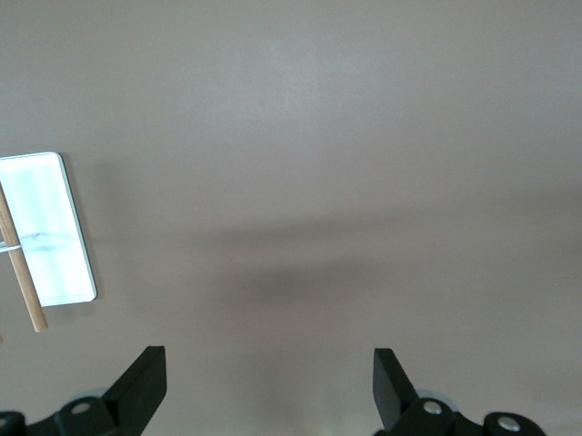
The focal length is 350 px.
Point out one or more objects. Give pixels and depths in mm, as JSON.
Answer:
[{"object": "rack", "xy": [22, 263], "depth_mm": 455}]

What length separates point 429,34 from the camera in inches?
18.91

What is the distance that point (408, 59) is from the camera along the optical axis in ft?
1.599

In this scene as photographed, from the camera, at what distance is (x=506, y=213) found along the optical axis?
53.4cm

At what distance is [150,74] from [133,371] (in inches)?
18.74

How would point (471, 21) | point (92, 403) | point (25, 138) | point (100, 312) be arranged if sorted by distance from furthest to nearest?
point (100, 312)
point (25, 138)
point (471, 21)
point (92, 403)

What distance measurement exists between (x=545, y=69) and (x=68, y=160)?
70.0 centimetres

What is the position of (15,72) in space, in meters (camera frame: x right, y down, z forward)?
(-0.396, -0.213, 0.497)

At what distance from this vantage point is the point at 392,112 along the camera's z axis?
1.652 ft

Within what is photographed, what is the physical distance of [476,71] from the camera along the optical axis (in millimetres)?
490

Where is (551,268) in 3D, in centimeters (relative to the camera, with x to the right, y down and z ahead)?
(40.8, 7.4, 55.3)

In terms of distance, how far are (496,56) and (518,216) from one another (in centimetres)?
23.6

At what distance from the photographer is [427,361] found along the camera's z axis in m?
0.592

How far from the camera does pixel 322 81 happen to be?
495 millimetres

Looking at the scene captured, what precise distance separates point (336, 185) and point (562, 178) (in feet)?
1.111

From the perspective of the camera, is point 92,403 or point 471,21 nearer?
point 92,403

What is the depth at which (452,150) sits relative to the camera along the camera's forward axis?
514 millimetres

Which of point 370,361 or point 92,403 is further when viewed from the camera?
point 370,361
